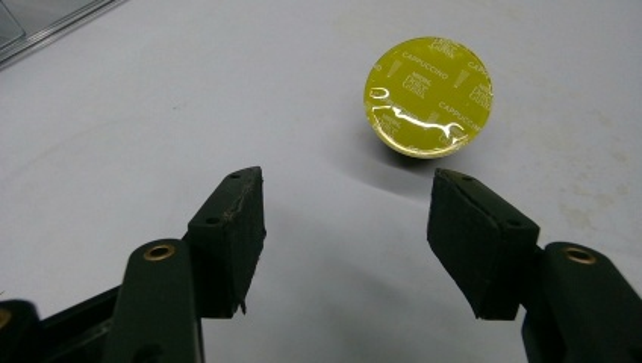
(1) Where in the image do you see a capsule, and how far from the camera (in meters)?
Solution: (x=427, y=94), 0.138 m
